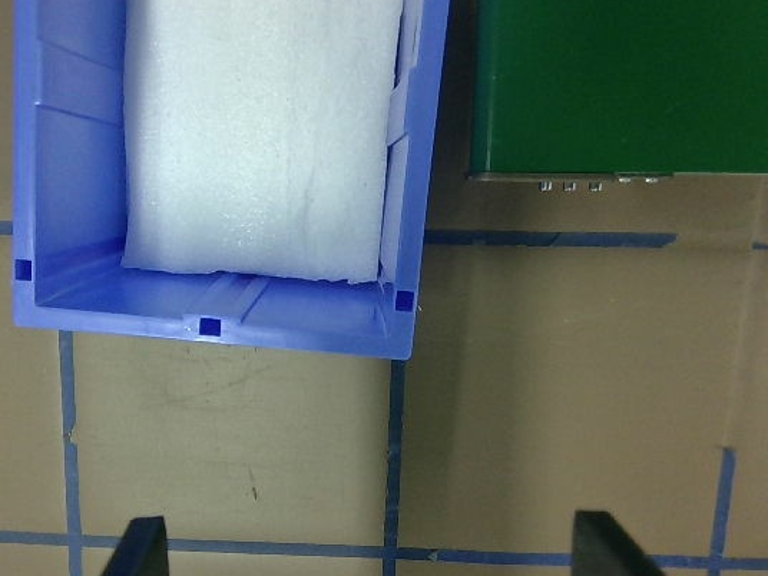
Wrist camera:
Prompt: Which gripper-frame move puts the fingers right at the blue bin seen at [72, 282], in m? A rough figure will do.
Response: The TCP reaches the blue bin after a tool-frame translation of 0.15 metres left, 0.04 metres up and 0.21 metres forward.

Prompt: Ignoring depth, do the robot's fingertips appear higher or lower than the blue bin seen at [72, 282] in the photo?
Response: In the photo, the robot's fingertips appear lower than the blue bin seen at [72, 282].

